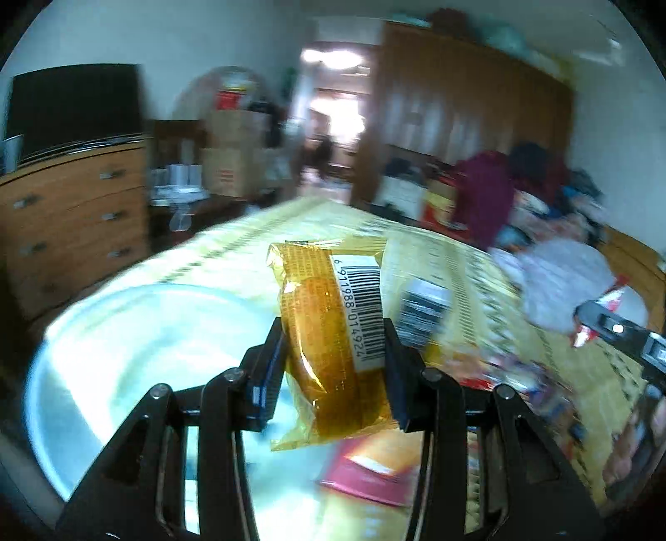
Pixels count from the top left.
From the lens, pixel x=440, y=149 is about 1888 millimeters away.
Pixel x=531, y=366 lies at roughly 430 millimeters from the camera.
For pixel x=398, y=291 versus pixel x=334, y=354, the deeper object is pixel x=398, y=291.
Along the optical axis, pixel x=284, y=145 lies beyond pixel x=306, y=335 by 2069 millimeters.
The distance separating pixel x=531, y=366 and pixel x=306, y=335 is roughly 636 millimeters.
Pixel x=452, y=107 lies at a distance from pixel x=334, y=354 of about 2409 millimeters.
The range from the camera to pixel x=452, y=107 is 1712 millimeters.
